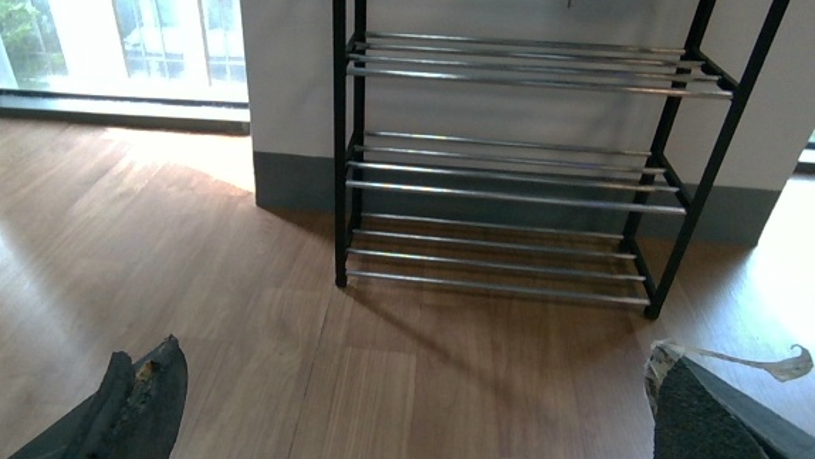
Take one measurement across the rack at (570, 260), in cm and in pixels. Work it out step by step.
Real span ≈ 49.8 cm
Edge pixels: (333, 96), (742, 115)
Span in pixels = √((742 − 333)² + (115 − 96)²) = 409 px
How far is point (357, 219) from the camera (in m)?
1.059
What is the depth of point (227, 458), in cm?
65.2
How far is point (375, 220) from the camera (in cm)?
108.0
